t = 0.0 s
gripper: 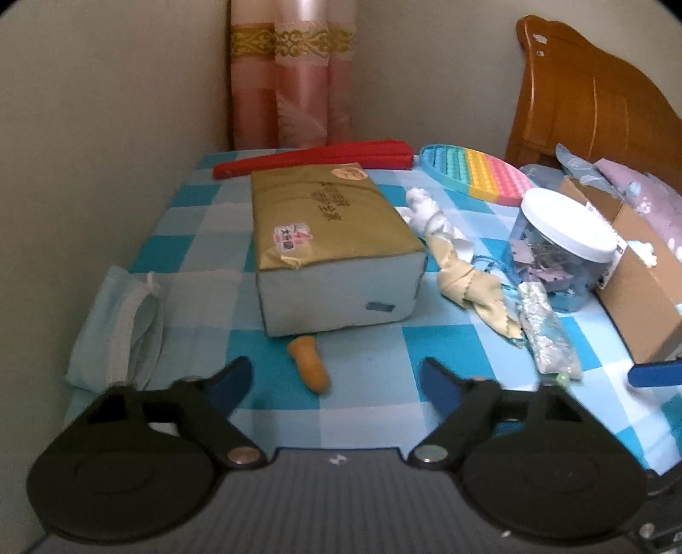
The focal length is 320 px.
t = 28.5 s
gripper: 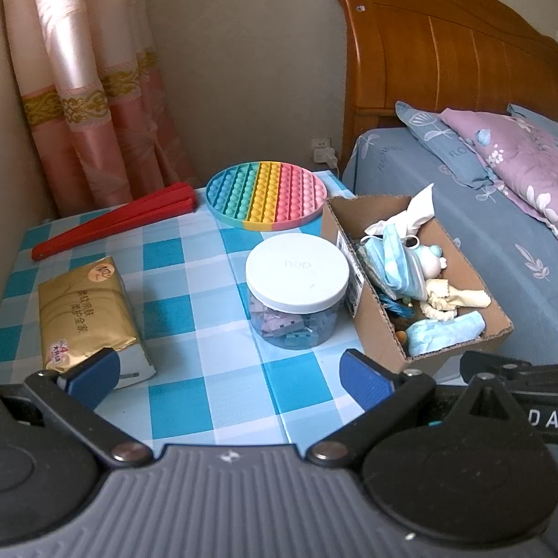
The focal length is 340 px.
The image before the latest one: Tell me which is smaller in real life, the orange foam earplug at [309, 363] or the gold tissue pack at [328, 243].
the orange foam earplug
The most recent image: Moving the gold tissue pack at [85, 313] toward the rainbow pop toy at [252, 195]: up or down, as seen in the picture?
up
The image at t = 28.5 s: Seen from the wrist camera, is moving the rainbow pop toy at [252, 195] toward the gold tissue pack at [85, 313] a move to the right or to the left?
left
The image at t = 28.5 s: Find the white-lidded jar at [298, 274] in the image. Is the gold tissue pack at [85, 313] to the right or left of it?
left
